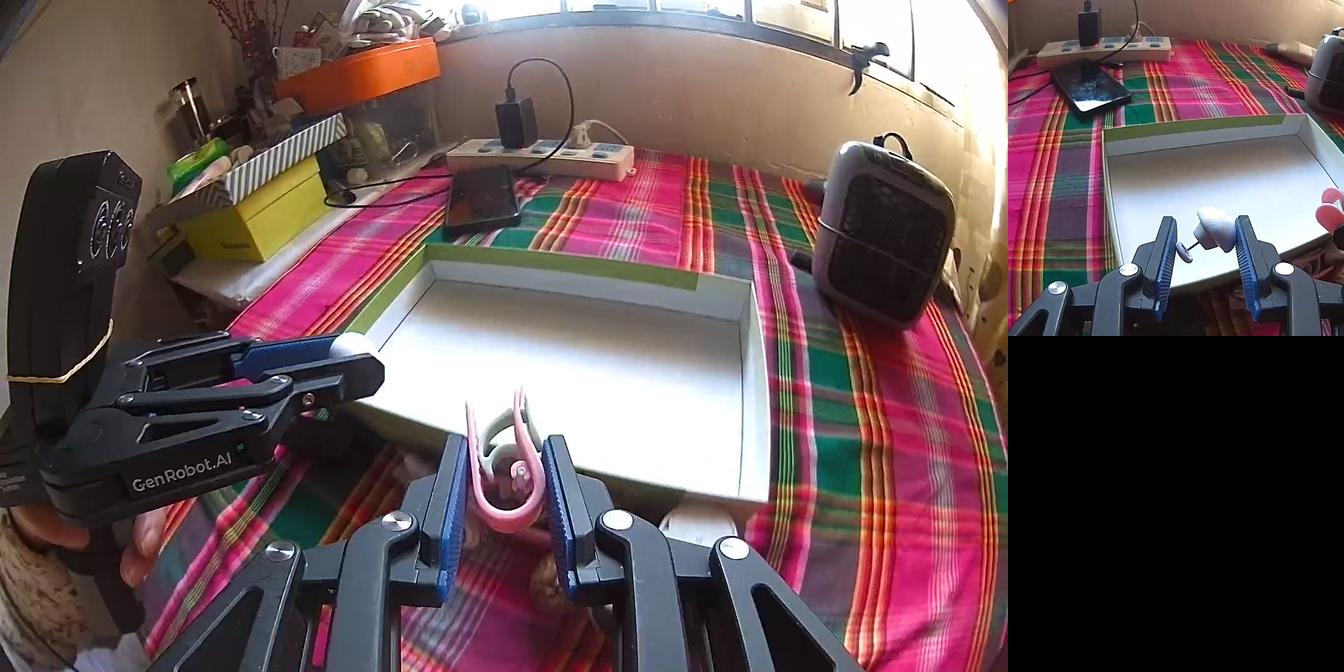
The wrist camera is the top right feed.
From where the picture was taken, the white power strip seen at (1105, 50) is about 372mm away.
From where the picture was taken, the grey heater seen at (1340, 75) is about 286mm away.
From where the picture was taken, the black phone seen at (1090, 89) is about 303mm away.
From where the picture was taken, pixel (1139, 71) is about 362mm away.
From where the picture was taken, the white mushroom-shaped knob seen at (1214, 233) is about 106mm away.
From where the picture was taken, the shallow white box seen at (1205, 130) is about 242mm away.
